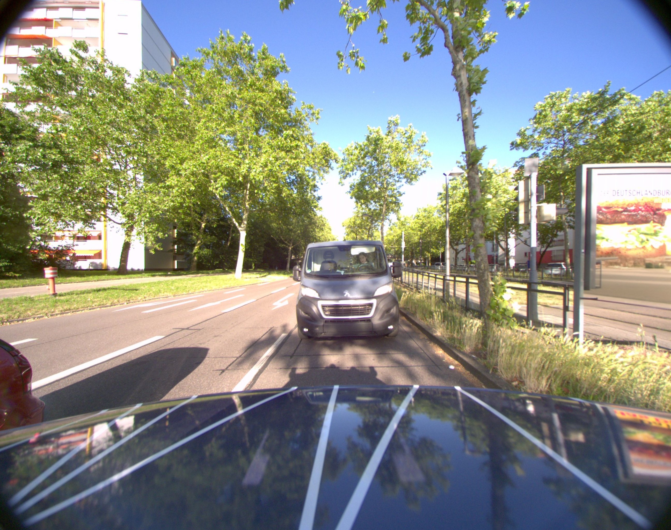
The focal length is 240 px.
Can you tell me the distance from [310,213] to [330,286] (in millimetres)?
22826

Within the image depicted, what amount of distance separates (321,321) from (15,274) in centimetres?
2096

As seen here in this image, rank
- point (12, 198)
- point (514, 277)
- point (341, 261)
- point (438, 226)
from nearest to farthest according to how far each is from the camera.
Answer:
1. point (341, 261)
2. point (12, 198)
3. point (514, 277)
4. point (438, 226)

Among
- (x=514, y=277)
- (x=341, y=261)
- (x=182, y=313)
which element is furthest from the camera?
(x=514, y=277)

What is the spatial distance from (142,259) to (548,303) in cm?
4471

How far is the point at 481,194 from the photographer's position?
4.23 metres

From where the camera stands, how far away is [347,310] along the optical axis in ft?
13.4

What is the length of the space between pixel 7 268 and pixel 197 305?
531 inches

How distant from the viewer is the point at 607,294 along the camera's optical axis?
3.17 m

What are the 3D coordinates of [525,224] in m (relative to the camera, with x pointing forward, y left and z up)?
(5.70, -4.57, 1.05)

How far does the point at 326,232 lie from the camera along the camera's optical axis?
173 feet

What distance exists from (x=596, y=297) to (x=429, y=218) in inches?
1585

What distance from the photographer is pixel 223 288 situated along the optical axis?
17.3 m

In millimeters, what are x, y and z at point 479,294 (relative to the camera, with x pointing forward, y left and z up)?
(4252, -2568, -491)

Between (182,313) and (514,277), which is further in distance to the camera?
(514,277)

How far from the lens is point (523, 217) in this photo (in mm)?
5725

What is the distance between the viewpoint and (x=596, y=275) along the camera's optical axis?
3.16m

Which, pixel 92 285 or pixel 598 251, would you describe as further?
pixel 92 285

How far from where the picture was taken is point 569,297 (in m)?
3.48

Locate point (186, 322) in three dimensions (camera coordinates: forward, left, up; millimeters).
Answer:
(7628, 4886, -1768)

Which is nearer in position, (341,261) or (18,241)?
(341,261)

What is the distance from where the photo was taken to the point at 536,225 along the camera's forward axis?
5.45m

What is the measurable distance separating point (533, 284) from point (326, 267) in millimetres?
4917
